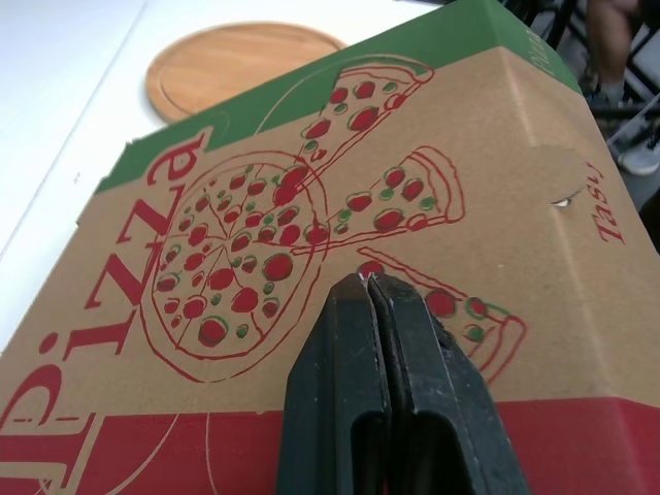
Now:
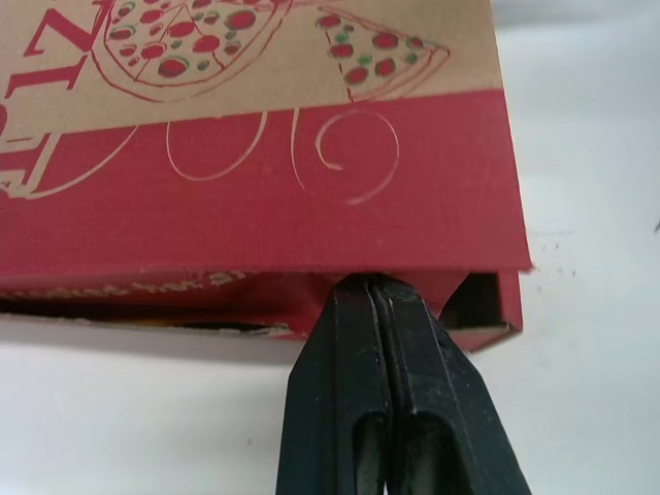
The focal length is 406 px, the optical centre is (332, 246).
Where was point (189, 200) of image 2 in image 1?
out of view
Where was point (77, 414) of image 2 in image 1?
out of view
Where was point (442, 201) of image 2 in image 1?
out of view
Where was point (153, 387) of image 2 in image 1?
out of view
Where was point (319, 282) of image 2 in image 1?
out of view
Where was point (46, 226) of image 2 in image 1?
out of view
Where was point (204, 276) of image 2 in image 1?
out of view
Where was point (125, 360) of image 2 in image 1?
out of view
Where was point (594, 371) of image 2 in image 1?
out of view
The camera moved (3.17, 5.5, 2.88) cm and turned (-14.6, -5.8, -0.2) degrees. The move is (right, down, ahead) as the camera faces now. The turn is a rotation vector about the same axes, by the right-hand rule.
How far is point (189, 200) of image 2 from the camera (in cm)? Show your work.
Match in image 1: out of view, so can't triangulate
Estimated depth ≈ 10.1 cm
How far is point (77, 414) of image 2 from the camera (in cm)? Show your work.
Match in image 1: out of view, so can't triangulate
Estimated depth ≈ 15.3 cm
